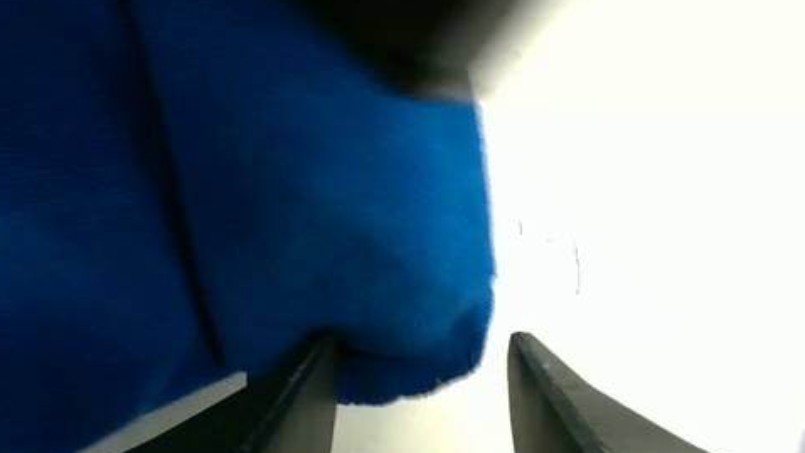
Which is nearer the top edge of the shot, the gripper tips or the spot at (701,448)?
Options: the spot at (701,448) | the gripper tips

the gripper tips

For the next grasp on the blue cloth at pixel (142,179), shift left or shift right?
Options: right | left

left

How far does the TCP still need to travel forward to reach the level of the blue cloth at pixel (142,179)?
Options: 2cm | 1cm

2cm

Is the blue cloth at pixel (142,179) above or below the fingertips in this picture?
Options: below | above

above

